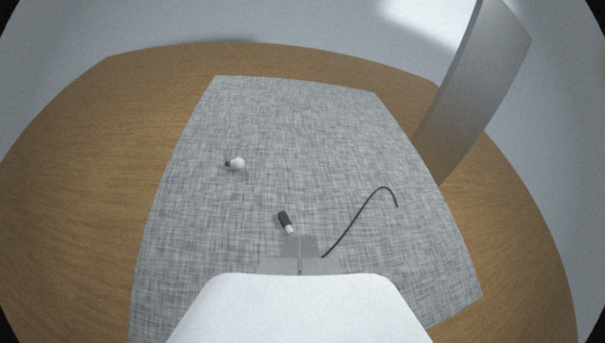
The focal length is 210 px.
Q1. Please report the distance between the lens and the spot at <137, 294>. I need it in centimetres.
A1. approx. 22cm

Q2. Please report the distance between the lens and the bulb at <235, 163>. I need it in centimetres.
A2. approx. 42cm

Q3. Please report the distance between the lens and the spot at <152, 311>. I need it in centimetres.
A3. approx. 21cm

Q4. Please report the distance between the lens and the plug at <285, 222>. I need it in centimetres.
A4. approx. 36cm

